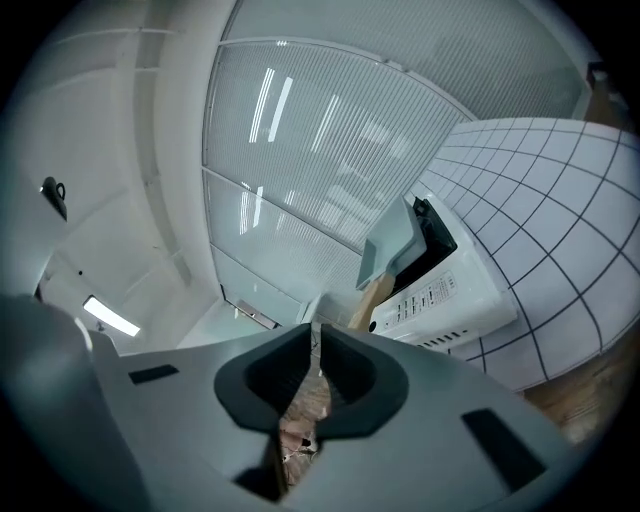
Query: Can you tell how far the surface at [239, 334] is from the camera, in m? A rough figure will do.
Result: approximately 2.9 meters
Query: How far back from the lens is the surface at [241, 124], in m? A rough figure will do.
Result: approximately 0.8 meters
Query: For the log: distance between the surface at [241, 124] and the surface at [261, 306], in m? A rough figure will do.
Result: approximately 2.5 meters
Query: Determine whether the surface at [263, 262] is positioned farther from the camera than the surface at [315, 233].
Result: yep
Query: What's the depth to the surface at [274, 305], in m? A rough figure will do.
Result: approximately 2.2 meters
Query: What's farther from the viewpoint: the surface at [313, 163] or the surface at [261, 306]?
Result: the surface at [261, 306]
